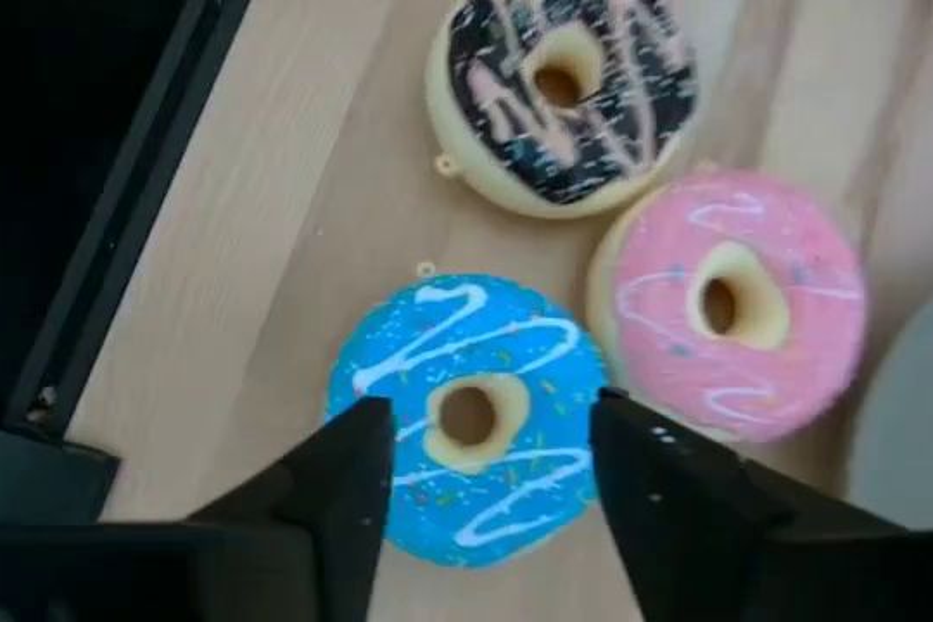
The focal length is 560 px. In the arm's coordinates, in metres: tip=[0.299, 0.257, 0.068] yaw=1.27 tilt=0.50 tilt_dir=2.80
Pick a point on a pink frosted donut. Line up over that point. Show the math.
Pink frosted donut: pixel (729, 235)
Where the gripper would land: (470, 403)
Error right in the image ≈ 0.072 m
Error up in the image ≈ 0.047 m
Image right, in the arm's axes = (cos(yaw), sin(yaw)) = (cos(1.27), sin(1.27)) = (0.296, 0.955)
Image up, in the arm's axes = (-sin(yaw), cos(yaw)) = (-0.955, 0.296)
Move = error right * image right + error up * image up = 0.072 * (0.296, 0.955) + 0.047 * (-0.955, 0.296) = (-0.024, 0.083) m
Goal = tip + move = (0.299, 0.257) + (-0.024, 0.083) = (0.275, 0.340) m
Distance to move = sqrt((-0.024)^2 + 0.083^2) = 0.086 m
Lined up already (within 0.02 m)? 0.086 >= 0.02, so no
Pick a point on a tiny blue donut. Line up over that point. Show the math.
Tiny blue donut: pixel (467, 330)
Where the gripper would land: (470, 403)
Error right in the image ≈ -0.002 m
Error up in the image ≈ 0.018 m
Image right, in the arm's axes = (cos(yaw), sin(yaw)) = (cos(1.27), sin(1.27)) = (0.296, 0.955)
Image up, in the arm's axes = (-sin(yaw), cos(yaw)) = (-0.955, 0.296)
Move = error right * image right + error up * image up = -0.002 * (0.296, 0.955) + 0.018 * (-0.955, 0.296) = (-0.018, 0.003) m
Goal = tip + move = (0.299, 0.257) + (-0.018, 0.003) = (0.281, 0.260) m
Distance to move = sqrt((-0.018)^2 + 0.003^2) = 0.018 m
Lined up already (within 0.02 m)? 0.018 < 0.02, so yes
